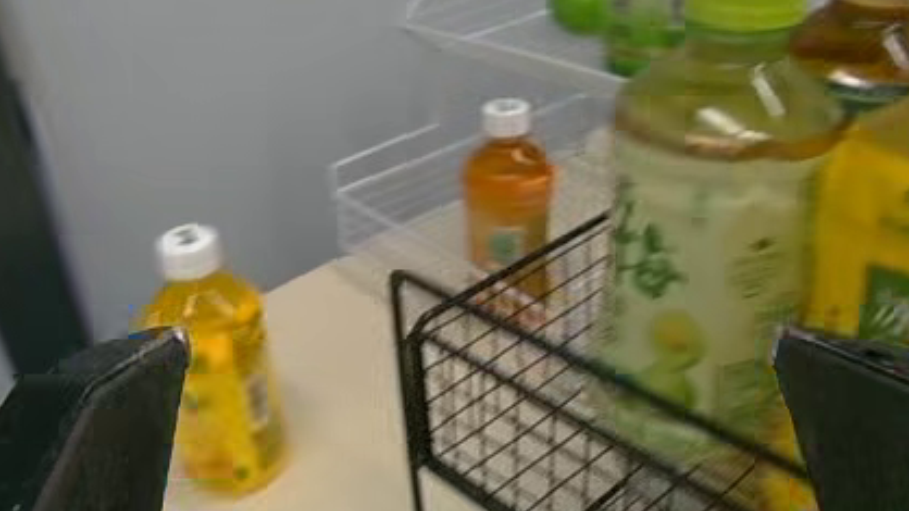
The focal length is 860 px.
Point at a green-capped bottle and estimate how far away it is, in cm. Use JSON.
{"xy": [723, 129], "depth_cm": 21.9}
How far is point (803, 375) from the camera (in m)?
0.097
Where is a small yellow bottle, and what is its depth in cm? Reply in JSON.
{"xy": [229, 438], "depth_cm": 46.7}
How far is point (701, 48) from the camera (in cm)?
22.7
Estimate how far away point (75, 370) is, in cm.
8.1
